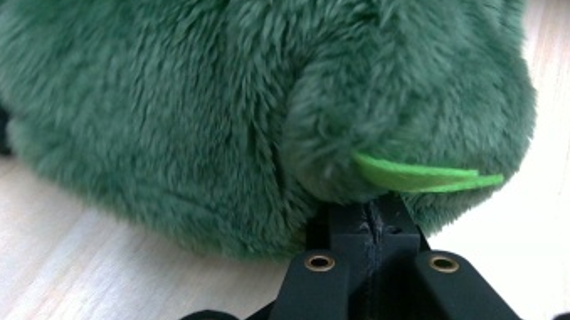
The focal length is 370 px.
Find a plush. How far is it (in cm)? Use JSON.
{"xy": [222, 106], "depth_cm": 9.0}
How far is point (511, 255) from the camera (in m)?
0.13
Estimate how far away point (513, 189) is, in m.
0.14
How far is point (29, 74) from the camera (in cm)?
7.3
